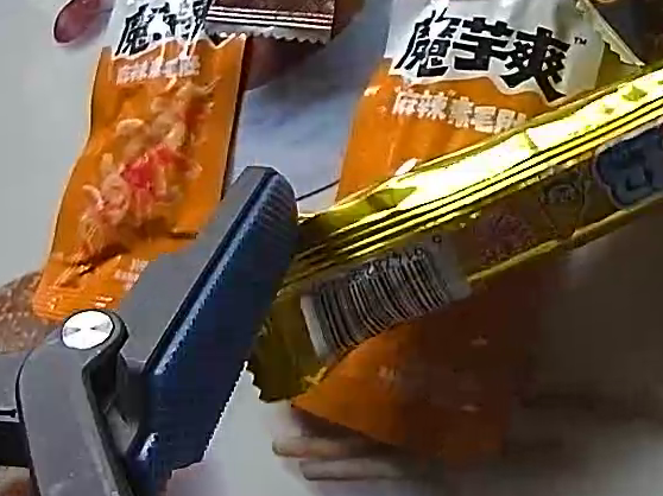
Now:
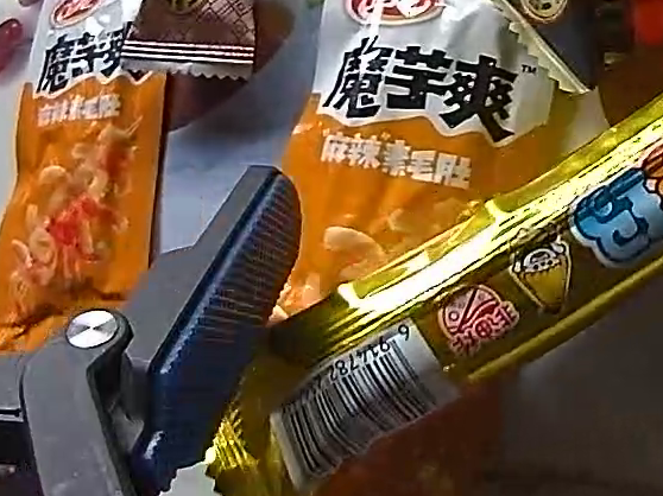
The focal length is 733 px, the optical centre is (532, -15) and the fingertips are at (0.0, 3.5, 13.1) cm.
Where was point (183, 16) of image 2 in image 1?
out of view
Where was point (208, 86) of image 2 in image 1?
[286, 49]
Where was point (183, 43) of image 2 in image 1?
[266, 9]
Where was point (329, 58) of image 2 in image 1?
[401, 27]
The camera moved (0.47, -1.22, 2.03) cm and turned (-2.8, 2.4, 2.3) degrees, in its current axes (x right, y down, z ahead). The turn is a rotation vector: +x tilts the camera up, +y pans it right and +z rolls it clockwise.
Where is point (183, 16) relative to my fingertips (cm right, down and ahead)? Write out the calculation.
Match in image 1: out of view, so can't triangulate
Depth by eye ~ 14.7 cm
Right of the camera ~ -7.6 cm
Down from the camera ~ 0.7 cm
From the fingertips = (right, down, depth) - fingertips = (-7.6, 0.7, 14.7) - (0.0, 3.5, 13.1) = (-7.6, -2.8, 1.6) cm
Between the fingers? no
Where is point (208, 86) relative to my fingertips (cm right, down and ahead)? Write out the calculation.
Match in image 1: (286, 49)
Lens distortion: noticeable, but triangulation still works here
With the camera's turn undone = (286, 49) rotated by (2.8, -2.4, -2.3) degrees = (254, 24)
Shift in y = 24 - 86 = -62 px
Pixels from centre = 24 - (-15) = 39 px
Depth = (focal length * move down - pixels from centre * move ahead) / shift = (733 * (-1.22) - 39 * 2.03) / (-62) = (-894.26 - 79.17) / (-62) = -973.43 / (-62) = 15.7 cm
Right of the camera ~ -7.5 cm
Down from the camera ~ 2.3 cm
From the fingertips = (right, down, depth) - fingertips = (-7.5, 2.3, 15.7) - (0.0, 3.5, 13.1) = (-7.5, -1.2, 2.6) cm
Between the fingers? no
